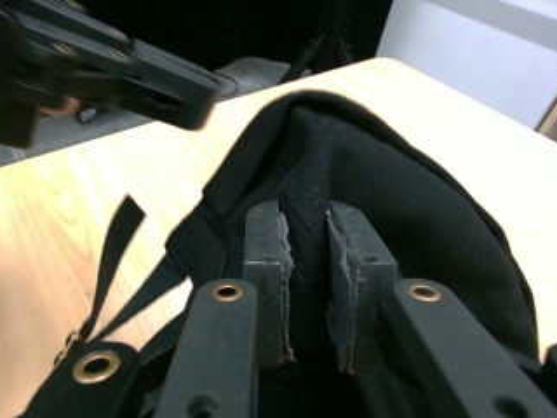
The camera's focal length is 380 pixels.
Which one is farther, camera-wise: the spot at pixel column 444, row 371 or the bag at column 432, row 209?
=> bag at column 432, row 209
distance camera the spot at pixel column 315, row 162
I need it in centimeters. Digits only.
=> 12.1
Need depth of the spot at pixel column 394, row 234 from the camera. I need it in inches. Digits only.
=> 4.8
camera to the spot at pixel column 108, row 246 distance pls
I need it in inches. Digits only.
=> 10.6
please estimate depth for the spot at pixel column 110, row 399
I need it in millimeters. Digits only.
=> 49
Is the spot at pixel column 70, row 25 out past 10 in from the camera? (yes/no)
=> No
